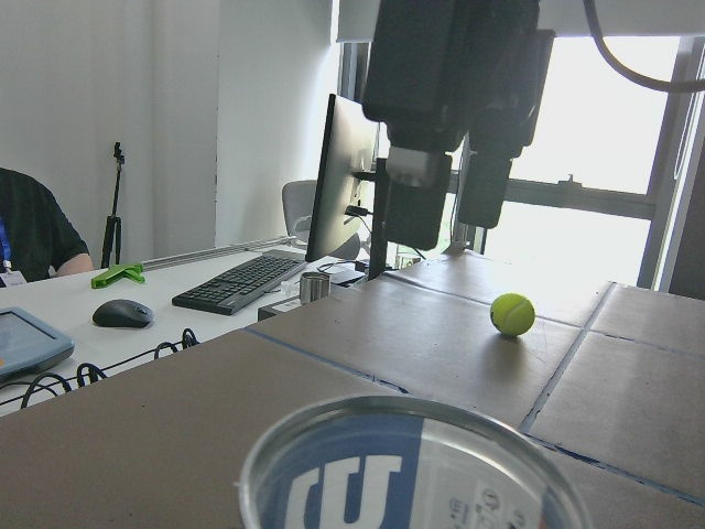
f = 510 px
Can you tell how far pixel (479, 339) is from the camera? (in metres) 0.775 m.
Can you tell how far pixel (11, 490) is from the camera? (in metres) 0.390 m.
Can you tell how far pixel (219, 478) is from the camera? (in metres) 0.425 m.
